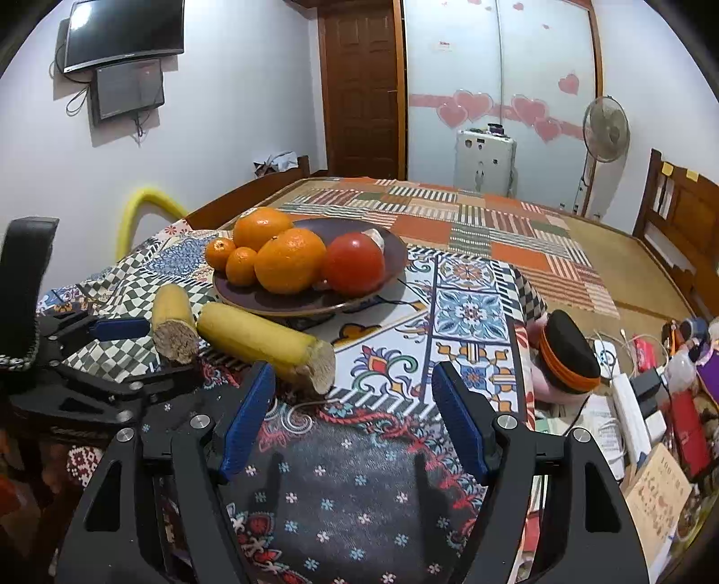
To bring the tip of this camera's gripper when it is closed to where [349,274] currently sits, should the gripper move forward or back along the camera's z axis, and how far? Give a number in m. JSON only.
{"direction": "forward", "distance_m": 0.070}

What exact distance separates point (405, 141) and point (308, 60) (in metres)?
1.494

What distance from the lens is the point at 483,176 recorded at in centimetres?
145.2

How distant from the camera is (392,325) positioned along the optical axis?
0.222 m

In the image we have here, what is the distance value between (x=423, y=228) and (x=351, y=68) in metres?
2.362

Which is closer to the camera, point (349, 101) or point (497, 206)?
point (497, 206)

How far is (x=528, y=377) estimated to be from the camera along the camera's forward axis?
166 millimetres

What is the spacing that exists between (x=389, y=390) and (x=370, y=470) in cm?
5.6

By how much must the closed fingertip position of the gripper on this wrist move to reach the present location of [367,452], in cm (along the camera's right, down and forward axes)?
(0.8, 4.9, 1.0)

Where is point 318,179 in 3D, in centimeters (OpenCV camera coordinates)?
(-17.0, -61.6, 134.5)

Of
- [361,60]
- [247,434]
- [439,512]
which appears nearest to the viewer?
[247,434]

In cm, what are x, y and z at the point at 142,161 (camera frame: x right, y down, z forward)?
(-104.1, -68.6, 96.5)

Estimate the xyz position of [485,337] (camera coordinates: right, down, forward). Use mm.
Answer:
(107, 31, 202)

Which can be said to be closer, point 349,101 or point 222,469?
point 222,469

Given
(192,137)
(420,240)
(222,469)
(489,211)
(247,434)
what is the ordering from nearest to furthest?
1. (222,469)
2. (247,434)
3. (420,240)
4. (489,211)
5. (192,137)

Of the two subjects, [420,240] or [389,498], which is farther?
[420,240]

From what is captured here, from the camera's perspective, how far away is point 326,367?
0.167 m

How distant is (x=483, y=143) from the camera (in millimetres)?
1336

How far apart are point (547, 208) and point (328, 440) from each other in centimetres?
140.7

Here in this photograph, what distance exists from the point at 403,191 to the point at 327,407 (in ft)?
3.675

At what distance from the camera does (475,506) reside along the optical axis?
104 mm

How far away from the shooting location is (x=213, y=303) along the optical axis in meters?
0.196

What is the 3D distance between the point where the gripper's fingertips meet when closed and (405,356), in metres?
0.075

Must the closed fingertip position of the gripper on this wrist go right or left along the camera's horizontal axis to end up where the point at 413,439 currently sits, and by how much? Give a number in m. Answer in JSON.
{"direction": "right", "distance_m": 0.035}

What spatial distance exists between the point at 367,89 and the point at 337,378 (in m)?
2.825

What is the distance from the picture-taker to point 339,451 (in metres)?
0.140

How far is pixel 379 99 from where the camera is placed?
2.141 meters
